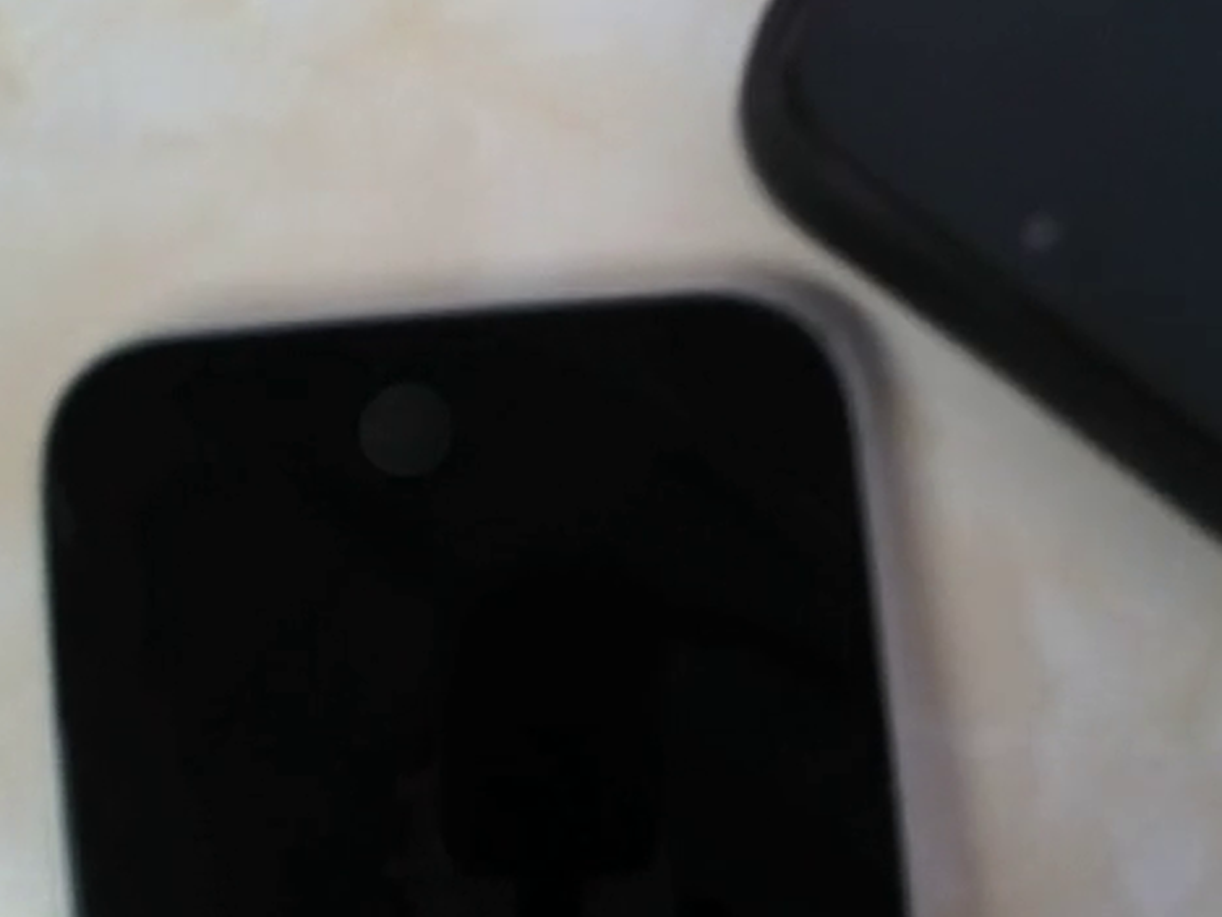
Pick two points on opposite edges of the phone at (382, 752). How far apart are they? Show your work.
Actual size ~ 6.9 cm
Opposite edges: (64, 777), (889, 713)
Size in pixels = sqrt((889 - 64)**2 + (777 - 713)**2) = 827 px
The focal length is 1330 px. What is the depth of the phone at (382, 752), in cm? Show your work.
Depth = focal length * actual size / size in pixels = 1330 * 6.9 / 827 = 11.1 cm
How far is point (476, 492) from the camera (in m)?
0.108
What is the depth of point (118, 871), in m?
0.104
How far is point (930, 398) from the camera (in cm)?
11.8
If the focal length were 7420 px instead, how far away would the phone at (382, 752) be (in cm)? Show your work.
Depth = focal length * actual size / size in pixels = 7420 * 6.9 / 827 = 61.9 cm
